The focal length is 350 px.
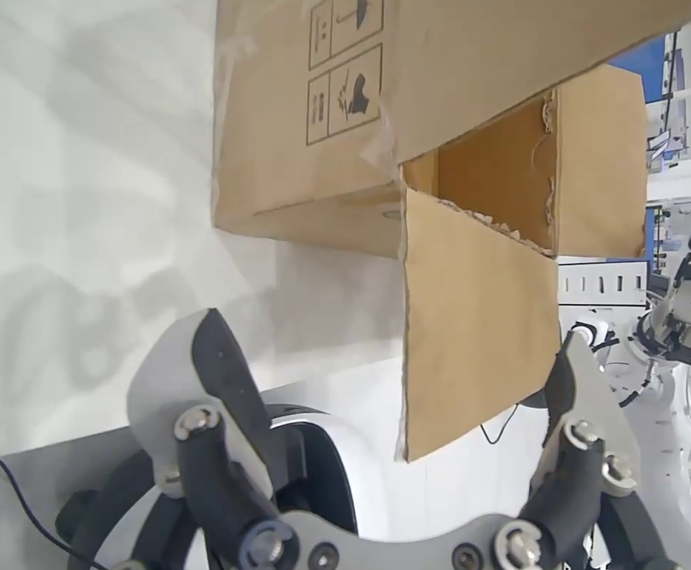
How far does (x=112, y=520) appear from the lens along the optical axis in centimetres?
49.4

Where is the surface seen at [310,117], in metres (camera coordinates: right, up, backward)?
(-0.017, 0.084, -0.184)

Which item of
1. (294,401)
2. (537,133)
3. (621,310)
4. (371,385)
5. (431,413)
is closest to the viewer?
(431,413)

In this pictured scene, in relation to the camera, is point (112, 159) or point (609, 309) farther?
point (609, 309)

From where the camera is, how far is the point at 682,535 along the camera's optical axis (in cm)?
37.6

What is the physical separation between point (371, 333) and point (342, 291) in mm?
64

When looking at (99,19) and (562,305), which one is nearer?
(99,19)

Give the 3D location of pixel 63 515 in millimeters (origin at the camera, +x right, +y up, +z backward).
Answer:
(-475, -383, -573)

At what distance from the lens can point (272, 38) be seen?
0.686ft

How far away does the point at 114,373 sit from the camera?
0.212 meters

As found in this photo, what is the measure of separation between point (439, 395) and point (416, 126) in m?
0.117

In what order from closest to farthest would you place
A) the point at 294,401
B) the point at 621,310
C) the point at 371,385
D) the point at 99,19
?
the point at 99,19 → the point at 294,401 → the point at 371,385 → the point at 621,310

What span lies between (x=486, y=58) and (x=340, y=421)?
0.746 m

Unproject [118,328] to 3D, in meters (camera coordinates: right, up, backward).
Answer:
(-0.133, -0.026, -0.215)

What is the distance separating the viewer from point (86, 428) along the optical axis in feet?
0.657

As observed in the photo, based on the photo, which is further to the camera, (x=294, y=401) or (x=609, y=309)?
(x=609, y=309)

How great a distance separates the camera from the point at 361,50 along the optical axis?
159mm

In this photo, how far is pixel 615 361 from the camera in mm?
406

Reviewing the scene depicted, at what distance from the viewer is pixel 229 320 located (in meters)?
0.263

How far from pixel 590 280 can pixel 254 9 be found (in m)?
3.177

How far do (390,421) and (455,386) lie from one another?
1.282m

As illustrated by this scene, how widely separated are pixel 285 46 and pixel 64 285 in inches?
6.87

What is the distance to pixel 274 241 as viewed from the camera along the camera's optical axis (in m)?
0.292
